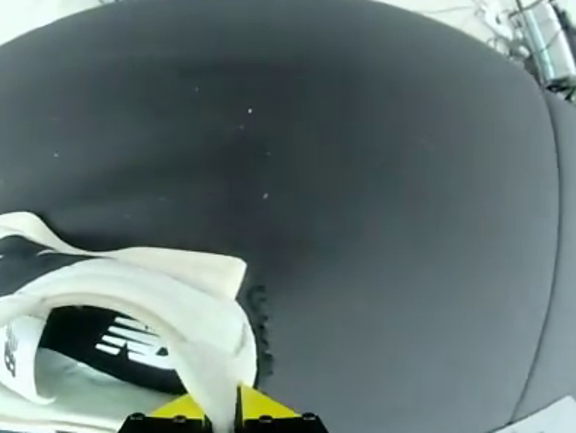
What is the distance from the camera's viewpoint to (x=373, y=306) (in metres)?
0.201

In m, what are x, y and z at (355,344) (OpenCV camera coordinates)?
(0.051, 0.086, 0.200)

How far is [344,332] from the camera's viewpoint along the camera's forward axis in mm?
198

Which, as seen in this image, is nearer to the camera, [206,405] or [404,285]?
[206,405]

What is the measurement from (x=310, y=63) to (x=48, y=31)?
0.207m

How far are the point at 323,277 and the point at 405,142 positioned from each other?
10.9cm

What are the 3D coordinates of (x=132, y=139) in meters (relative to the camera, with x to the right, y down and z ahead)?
(-0.096, -0.053, 0.175)

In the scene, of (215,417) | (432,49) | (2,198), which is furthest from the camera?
(432,49)

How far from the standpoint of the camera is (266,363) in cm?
19.1

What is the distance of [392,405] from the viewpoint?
8.18 inches

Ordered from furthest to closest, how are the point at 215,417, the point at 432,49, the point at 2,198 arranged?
the point at 432,49
the point at 2,198
the point at 215,417

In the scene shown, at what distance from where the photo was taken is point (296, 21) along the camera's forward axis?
18.9 centimetres

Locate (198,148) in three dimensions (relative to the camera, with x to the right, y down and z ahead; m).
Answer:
(-0.053, -0.043, 0.182)

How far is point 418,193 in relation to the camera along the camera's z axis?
0.665 feet

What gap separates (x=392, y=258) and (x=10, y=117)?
30.3cm

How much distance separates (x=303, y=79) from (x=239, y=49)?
46 mm

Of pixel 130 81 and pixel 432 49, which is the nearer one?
pixel 130 81

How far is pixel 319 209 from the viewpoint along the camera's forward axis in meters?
0.193

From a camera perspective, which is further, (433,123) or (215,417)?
(433,123)

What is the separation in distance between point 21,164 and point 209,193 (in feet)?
0.486

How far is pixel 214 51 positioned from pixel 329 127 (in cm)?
9.0

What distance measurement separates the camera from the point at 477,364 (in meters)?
0.219

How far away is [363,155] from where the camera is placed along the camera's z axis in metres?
0.196
